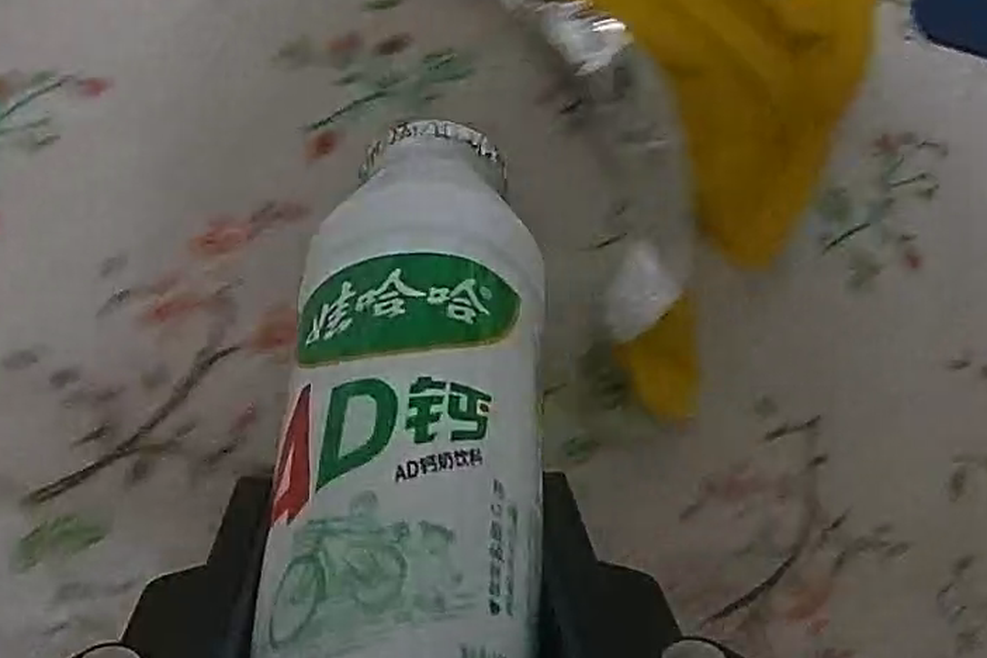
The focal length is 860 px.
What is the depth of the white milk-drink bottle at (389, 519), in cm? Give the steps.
True size ≈ 3.0 cm
Edges: (271, 516), (542, 523)
Size in the image = √((542 − 271)² + (523 − 516)²) = 271 px
Depth = focal length × true size ÷ size in the image = 860 × 3.0 ÷ 271 = 9.5 cm
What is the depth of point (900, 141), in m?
0.195
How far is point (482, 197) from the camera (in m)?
0.118
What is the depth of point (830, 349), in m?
0.169
